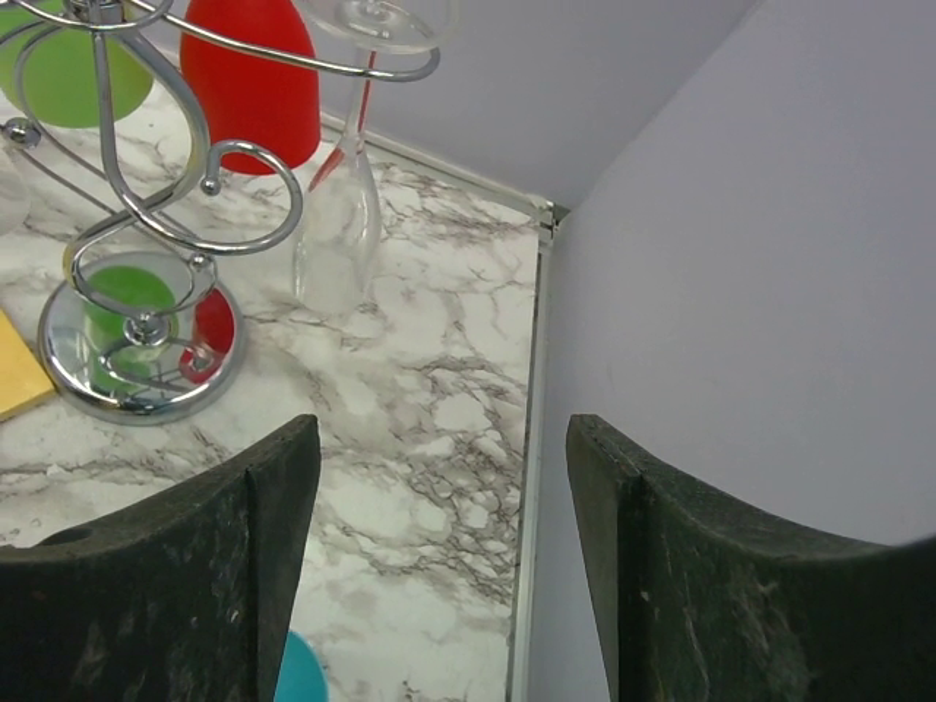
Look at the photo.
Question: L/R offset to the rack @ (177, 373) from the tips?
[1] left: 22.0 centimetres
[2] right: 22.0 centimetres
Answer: [1]

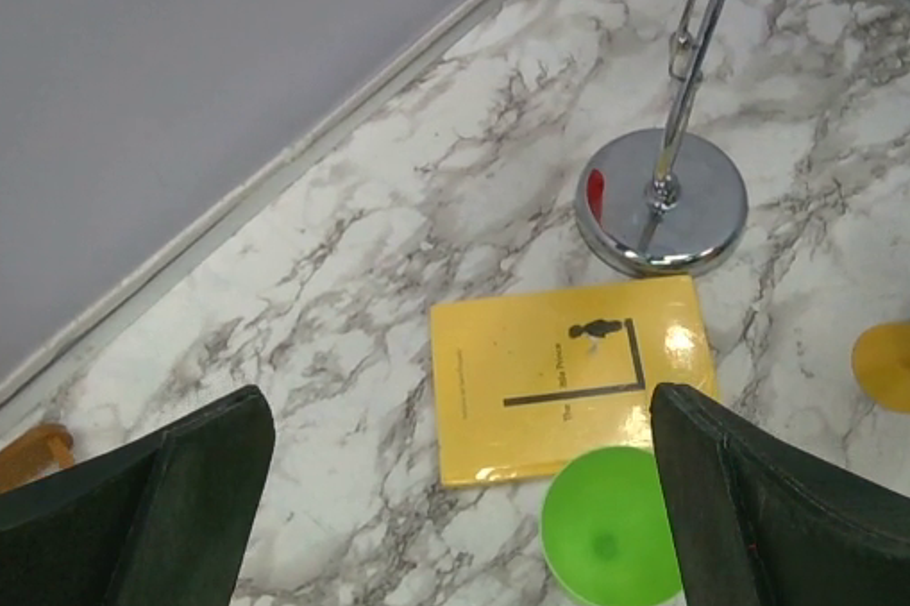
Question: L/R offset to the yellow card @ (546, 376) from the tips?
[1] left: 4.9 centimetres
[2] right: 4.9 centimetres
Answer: [2]

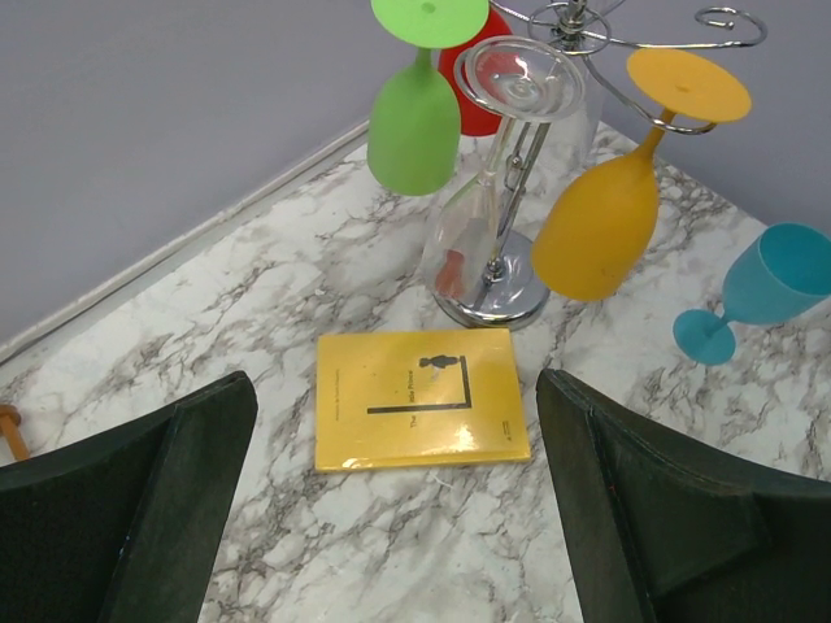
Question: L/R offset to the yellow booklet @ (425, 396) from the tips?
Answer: Right: 1.4 centimetres

